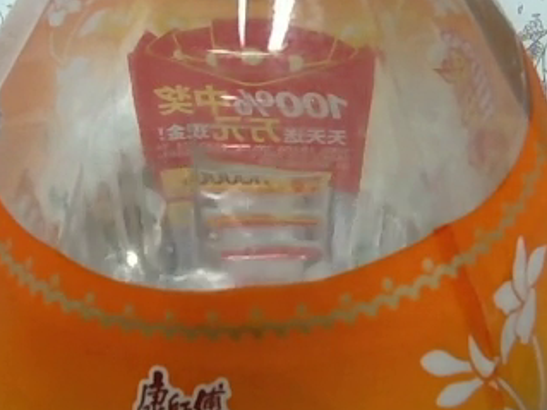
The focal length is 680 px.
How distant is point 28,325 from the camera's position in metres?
0.065

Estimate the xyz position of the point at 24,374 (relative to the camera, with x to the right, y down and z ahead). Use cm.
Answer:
(-2.5, 1.7, 6.6)

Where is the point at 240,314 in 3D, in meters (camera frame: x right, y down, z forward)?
(-0.003, 0.010, 0.059)

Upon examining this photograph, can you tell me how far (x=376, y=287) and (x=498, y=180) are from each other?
0.018 meters

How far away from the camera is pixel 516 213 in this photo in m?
0.068

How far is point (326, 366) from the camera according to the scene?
6.1 centimetres

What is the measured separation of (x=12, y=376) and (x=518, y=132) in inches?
2.35

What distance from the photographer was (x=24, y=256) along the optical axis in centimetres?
6.5

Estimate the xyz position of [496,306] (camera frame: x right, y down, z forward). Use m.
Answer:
(0.022, 0.010, 0.066)

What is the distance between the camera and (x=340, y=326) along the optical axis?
0.061 metres

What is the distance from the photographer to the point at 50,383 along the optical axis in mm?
65

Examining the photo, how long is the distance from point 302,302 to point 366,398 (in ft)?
0.038

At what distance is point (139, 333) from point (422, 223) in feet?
0.093

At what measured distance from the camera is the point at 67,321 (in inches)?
2.47

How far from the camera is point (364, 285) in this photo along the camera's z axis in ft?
0.199

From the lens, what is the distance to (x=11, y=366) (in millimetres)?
67
